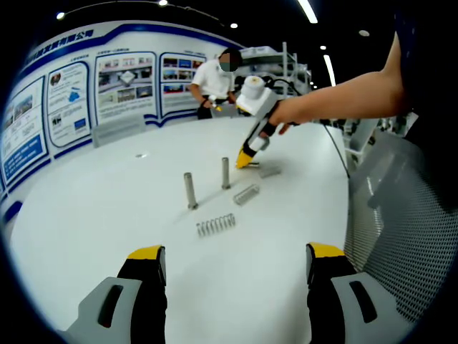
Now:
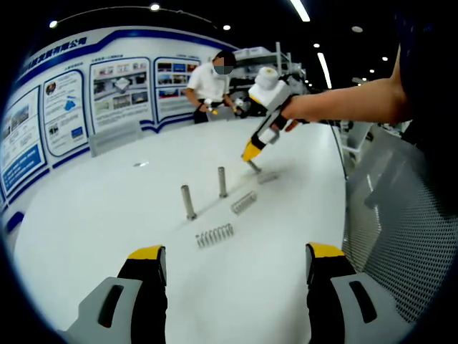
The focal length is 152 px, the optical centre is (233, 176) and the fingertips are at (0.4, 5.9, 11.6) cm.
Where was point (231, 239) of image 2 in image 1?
[232, 230]
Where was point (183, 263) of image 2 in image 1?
[183, 253]
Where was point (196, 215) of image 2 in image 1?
[197, 204]
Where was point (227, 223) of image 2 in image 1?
[230, 213]
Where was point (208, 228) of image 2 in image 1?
[210, 218]
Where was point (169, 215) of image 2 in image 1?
[169, 205]
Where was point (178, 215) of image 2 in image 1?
[179, 204]
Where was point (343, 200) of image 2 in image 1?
[345, 198]
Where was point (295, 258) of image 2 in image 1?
[294, 256]
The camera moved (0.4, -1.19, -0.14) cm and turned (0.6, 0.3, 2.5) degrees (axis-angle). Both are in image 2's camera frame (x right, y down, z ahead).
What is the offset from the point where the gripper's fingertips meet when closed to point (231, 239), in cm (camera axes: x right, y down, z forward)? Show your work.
In image 1: (232, 230)
Lens distortion: small
Corrected for the turn = (232, 230) rotated by (-0.6, -0.3, -2.5) degrees = (234, 232)
Disparity in y = 232 - 239 = -7 px, too small to triangulate
Depth by eye ≈ 19.3 cm
Right of the camera ≈ -0.3 cm
Down from the camera ≈ 8.6 cm
From the fingertips = (right, down, depth) - fingertips = (-0.3, 8.6, 19.3) - (0.4, 5.9, 11.6) = (-0.7, 2.7, 7.7) cm
Would the fingertips close on that exact spot? no
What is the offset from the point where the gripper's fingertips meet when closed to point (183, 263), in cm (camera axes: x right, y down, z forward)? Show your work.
In image 1: (183, 253)
Lens distortion: too large to triangulate
Depth by eye ≈ 15.7 cm
Right of the camera ≈ -6.1 cm
Down from the camera ≈ 10.7 cm
From the fingertips = (right, down, depth) - fingertips = (-6.1, 10.7, 15.7) - (0.4, 5.9, 11.6) = (-6.5, 4.8, 4.1) cm
Would the fingertips close on that exact spot? no
